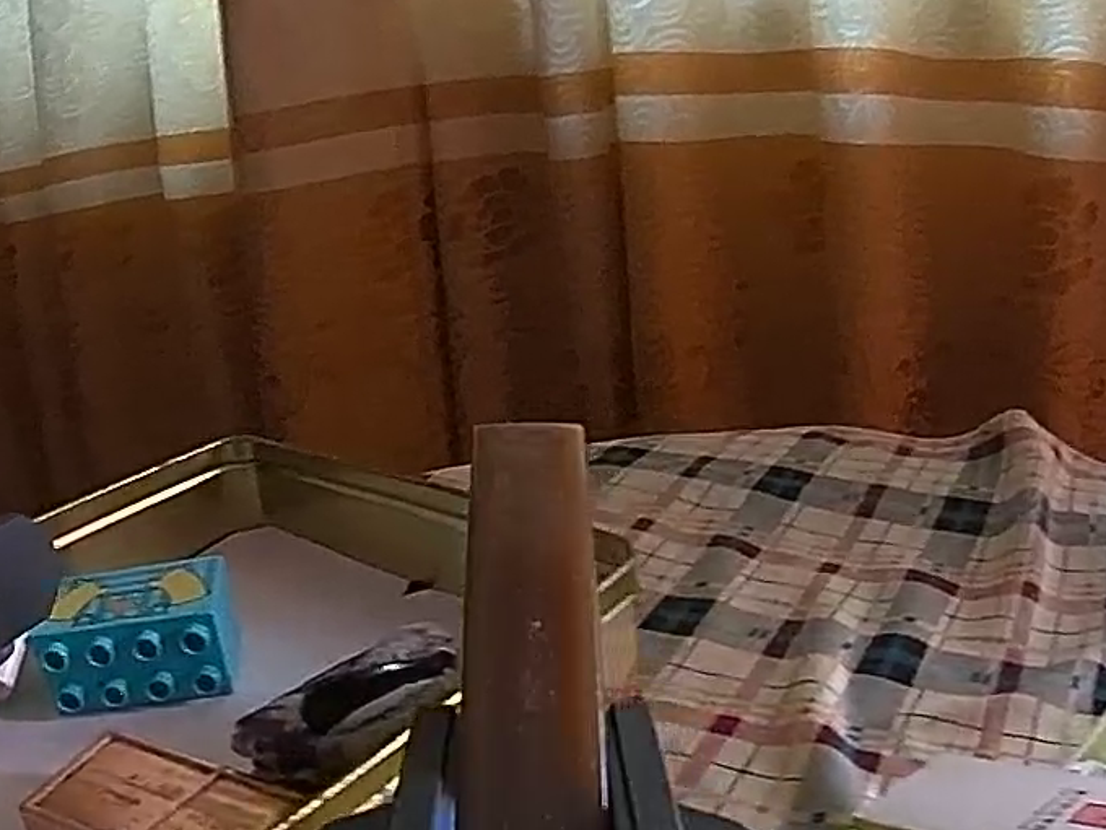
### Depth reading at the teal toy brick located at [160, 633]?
It's 29.4 centimetres away.

